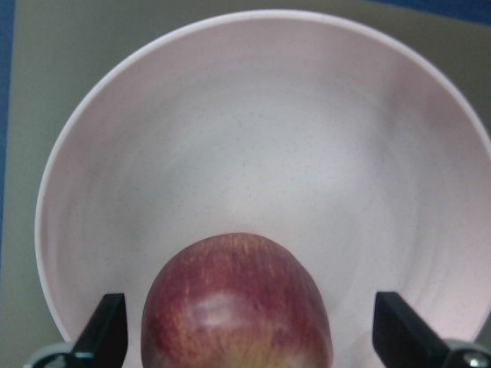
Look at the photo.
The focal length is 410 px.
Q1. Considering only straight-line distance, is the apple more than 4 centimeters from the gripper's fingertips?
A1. no

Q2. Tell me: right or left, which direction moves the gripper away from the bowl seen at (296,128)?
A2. left

